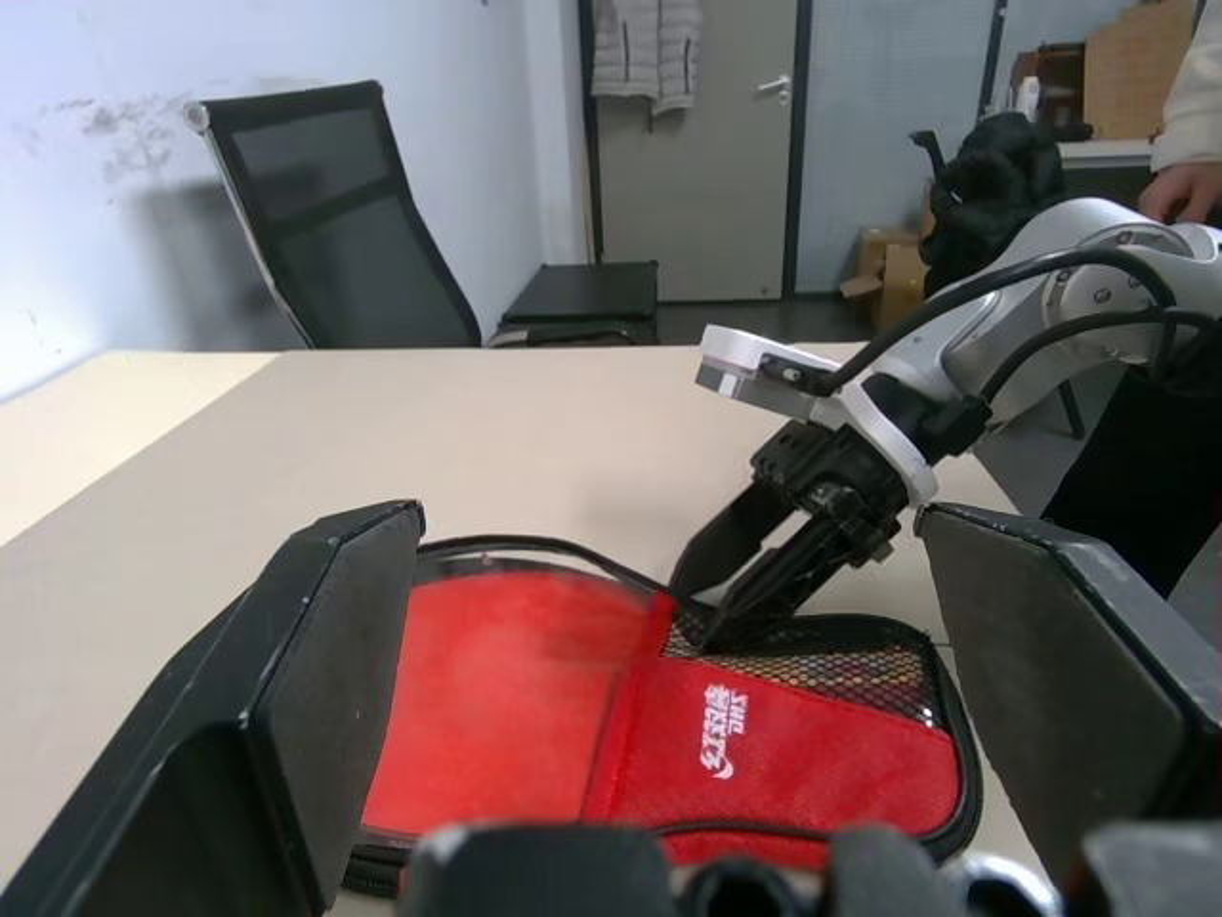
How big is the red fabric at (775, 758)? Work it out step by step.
Actual size ≈ 12.8 cm
Edges: (605, 734), (957, 784)
Size in the image = sqrt((957 - 605)^2 + (784 - 734)^2) = 356 px
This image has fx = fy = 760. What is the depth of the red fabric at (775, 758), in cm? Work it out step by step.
Distance from the camera = focal length * actual size / size in the image = 760 * 12.8 / 356 = 27.3 cm
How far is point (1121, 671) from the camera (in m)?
0.065
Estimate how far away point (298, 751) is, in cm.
6.4
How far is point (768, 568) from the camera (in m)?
0.320
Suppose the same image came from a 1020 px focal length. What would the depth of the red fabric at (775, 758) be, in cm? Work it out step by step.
Distance from the camera = focal length * actual size / size in the image = 1020 * 12.8 / 356 = 36.7 cm
